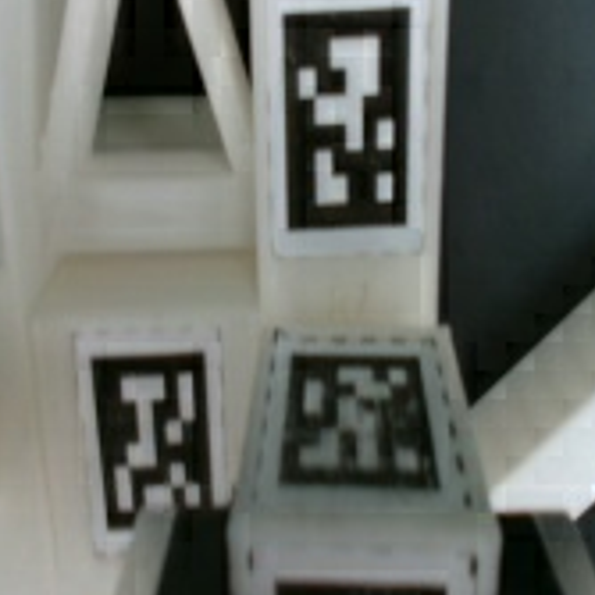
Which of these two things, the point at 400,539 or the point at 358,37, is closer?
the point at 400,539

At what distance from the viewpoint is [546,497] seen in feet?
0.58

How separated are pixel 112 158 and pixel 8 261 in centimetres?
2.3

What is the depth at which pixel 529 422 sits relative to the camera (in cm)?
18.1

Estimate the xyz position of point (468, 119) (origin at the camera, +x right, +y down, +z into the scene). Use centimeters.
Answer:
(5.6, -3.3, 18.2)

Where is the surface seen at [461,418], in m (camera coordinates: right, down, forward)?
(0.022, 0.009, 0.076)

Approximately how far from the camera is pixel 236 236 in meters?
0.11

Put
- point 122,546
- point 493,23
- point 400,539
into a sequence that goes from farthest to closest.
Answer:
1. point 493,23
2. point 122,546
3. point 400,539

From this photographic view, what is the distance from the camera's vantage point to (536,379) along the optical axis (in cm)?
18.7

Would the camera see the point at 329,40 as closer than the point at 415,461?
No

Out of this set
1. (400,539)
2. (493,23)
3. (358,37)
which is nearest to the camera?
(400,539)

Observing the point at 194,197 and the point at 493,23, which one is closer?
the point at 194,197

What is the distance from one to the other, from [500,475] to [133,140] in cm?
12.6

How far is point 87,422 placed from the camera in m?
0.11

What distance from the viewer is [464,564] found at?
0.07 metres

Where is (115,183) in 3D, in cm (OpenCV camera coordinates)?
(-3.5, -1.2, 10.9)

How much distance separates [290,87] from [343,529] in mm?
47

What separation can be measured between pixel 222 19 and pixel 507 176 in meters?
0.12

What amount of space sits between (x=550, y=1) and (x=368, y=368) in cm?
12.8

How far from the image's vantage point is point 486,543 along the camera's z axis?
0.07 metres

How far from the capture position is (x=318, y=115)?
9.7 centimetres

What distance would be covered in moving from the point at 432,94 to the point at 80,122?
6.7 centimetres

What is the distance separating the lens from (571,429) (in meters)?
0.17
